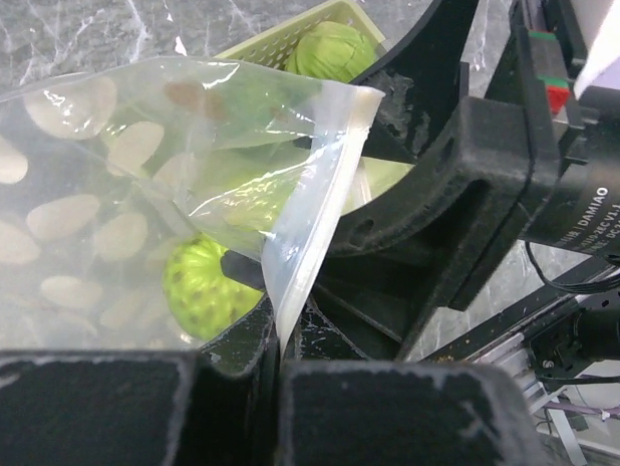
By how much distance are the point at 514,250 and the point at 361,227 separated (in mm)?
482

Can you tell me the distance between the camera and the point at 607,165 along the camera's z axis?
11.2 centimetres

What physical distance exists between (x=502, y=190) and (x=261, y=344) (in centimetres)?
5.9

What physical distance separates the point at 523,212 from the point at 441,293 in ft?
0.107

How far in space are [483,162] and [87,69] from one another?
0.429 m

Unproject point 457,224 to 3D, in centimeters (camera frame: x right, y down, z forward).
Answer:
(3.3, -0.2, 8.7)

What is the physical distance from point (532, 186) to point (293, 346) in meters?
0.058

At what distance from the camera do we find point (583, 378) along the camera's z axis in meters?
0.481

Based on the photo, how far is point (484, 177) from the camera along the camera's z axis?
0.072 meters

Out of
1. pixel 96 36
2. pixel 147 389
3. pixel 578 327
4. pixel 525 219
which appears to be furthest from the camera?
pixel 578 327

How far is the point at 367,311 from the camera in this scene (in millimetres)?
130

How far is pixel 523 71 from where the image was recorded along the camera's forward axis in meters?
0.088

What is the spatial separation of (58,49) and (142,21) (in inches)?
3.53

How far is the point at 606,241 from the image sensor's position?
124 millimetres

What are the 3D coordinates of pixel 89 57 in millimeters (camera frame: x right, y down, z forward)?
(-220, -175, 390)

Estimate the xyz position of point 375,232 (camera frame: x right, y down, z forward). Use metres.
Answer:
(0.017, 0.000, 0.100)

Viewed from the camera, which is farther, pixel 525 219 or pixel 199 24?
pixel 199 24

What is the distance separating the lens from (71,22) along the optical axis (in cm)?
39.3

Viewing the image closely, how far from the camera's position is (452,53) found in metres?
0.169

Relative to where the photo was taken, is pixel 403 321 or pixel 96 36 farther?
pixel 96 36

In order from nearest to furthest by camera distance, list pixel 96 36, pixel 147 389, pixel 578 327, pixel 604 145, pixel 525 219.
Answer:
pixel 147 389 → pixel 525 219 → pixel 604 145 → pixel 96 36 → pixel 578 327

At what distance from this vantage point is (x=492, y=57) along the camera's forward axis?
1.939 ft
